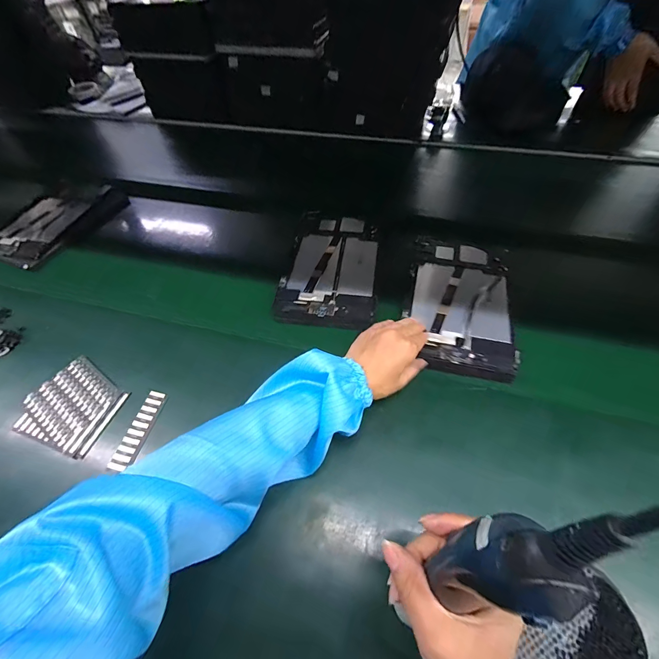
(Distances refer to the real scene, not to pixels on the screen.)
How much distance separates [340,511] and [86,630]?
0.228 meters

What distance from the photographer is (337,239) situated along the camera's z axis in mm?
572

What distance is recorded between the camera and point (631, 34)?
71.5cm

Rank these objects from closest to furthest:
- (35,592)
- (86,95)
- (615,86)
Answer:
(35,592) < (615,86) < (86,95)

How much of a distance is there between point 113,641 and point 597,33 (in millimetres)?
1195

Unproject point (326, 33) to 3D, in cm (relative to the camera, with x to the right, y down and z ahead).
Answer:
(-0.7, -64.8, 73.0)

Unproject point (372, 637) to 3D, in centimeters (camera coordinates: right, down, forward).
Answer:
(3.9, 27.4, 29.7)

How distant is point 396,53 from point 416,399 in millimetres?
744

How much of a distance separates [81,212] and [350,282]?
578 mm

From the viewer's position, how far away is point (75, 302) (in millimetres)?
528

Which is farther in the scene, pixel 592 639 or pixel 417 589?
pixel 592 639

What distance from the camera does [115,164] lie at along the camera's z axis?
1025 mm

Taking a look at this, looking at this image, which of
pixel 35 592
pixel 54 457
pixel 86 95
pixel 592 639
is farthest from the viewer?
pixel 86 95

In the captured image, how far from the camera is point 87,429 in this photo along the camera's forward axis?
0.408m

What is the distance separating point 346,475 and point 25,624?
0.267 meters

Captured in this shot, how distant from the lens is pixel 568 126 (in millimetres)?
856

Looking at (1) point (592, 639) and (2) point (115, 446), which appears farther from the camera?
(2) point (115, 446)

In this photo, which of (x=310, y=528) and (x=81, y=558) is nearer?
(x=81, y=558)

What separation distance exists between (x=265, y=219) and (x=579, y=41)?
794 mm

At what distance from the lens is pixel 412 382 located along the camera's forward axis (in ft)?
1.391

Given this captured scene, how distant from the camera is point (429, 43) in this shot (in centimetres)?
69.8

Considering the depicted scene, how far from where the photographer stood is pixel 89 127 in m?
1.029

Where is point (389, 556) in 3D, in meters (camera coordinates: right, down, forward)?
(0.041, 0.156, 0.228)
